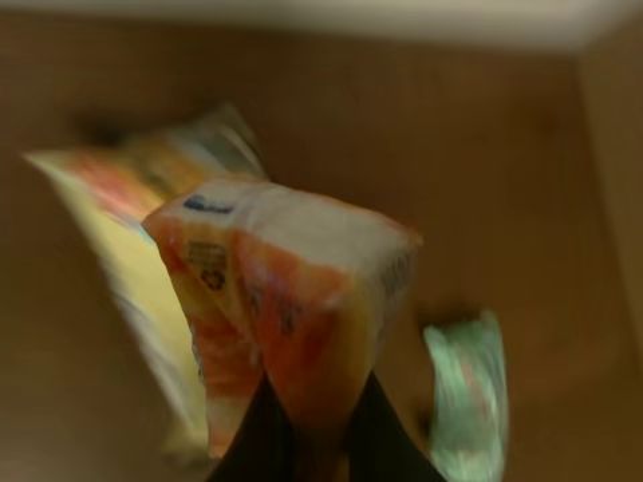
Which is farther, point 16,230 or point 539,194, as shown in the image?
point 539,194

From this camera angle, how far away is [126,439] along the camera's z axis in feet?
0.828

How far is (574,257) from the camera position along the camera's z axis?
1.378 feet

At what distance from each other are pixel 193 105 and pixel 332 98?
0.353 ft

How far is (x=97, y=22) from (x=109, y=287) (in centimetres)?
17.3

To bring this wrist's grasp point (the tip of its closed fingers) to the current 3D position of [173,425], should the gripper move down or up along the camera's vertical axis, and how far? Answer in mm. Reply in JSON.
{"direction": "down", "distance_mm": 79}

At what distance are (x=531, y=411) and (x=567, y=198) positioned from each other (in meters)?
0.203

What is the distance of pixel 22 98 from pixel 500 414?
393mm

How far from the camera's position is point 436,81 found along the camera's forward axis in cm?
38.2

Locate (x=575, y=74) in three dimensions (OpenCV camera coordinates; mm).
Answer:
(265, -174, 458)

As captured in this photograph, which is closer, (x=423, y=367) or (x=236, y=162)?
(x=236, y=162)

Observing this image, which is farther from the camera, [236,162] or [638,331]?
[638,331]

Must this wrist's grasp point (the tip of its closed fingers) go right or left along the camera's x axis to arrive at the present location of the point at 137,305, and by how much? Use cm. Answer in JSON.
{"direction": "left", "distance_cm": 10.1}

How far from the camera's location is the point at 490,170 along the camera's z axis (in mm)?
393

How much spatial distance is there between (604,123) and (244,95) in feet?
1.215

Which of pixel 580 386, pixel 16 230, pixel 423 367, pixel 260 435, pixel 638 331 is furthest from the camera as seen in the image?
pixel 638 331

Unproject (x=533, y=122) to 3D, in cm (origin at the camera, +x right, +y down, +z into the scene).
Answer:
(20.5, -11.4, 42.3)

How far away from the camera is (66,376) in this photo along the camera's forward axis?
24.4 centimetres

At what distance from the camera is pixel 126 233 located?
8.76 inches

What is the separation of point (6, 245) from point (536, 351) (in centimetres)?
40.7

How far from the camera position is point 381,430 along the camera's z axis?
0.209 ft

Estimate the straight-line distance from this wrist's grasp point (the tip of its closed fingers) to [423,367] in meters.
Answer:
0.264

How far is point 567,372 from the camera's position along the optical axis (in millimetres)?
396

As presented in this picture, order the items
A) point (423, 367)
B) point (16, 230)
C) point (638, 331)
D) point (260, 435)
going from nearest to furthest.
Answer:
point (260, 435) < point (16, 230) < point (423, 367) < point (638, 331)

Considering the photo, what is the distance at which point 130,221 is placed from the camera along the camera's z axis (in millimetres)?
222

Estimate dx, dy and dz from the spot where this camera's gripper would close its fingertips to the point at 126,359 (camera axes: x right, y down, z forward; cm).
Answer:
(-11.4, 3.7, 16.3)

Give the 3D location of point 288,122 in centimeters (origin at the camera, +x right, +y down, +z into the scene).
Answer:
(-2.4, -8.8, 32.1)
